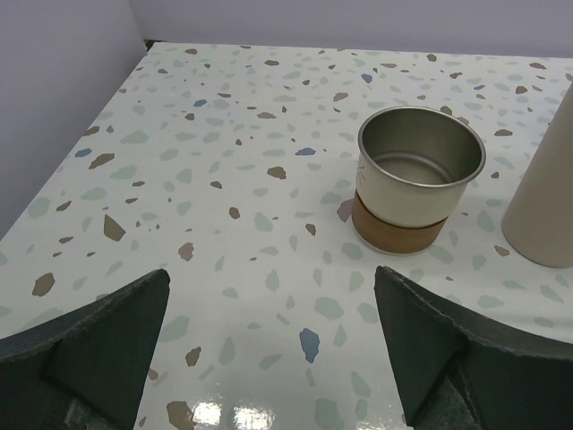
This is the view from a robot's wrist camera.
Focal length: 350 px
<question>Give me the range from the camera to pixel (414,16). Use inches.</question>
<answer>Around 17.5 in.</answer>
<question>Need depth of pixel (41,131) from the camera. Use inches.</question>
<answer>13.6 in from the camera.</answer>
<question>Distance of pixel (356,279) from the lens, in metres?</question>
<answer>It's 0.249 m away.</answer>
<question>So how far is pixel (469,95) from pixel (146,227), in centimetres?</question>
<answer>They're about 36.9 cm apart.</answer>
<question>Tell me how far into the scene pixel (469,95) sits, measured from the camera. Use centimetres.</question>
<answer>39.3 cm.</answer>
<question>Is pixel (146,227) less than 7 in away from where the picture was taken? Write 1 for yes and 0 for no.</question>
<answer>0</answer>
